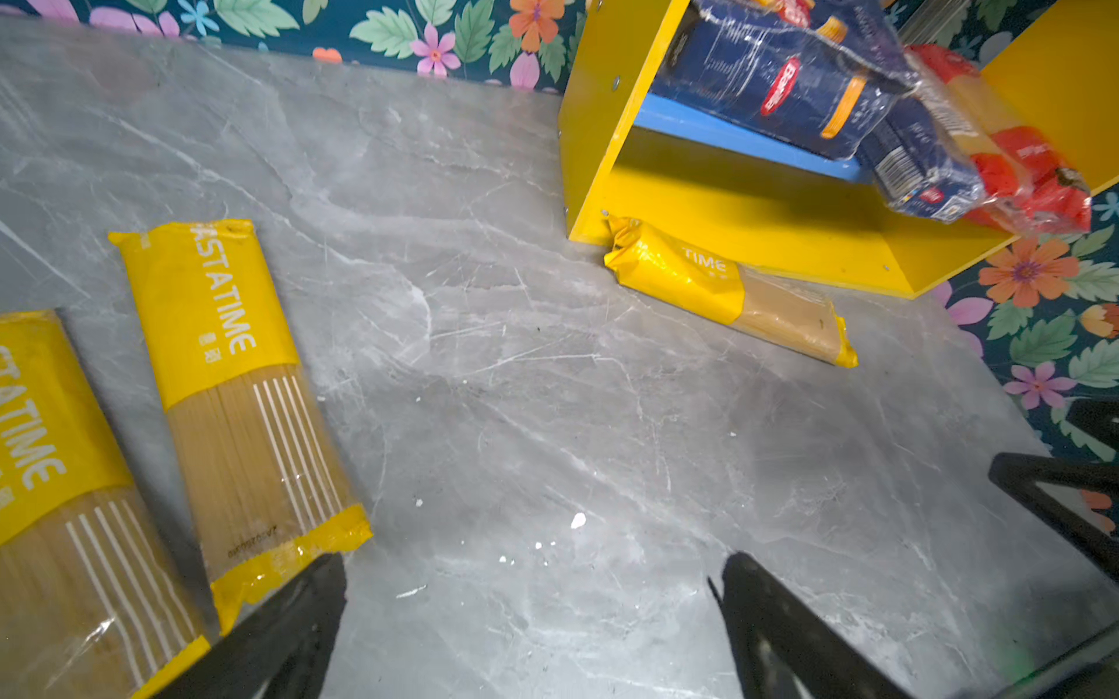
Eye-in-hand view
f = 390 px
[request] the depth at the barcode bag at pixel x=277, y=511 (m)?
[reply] Roughly 0.231 m.
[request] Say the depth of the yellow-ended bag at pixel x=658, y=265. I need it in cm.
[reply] Roughly 38.9 cm.
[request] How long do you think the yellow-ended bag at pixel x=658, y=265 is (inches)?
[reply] Roughly 11.2 in.
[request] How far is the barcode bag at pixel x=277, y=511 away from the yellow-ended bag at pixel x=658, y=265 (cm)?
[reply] Roughly 35.9 cm.
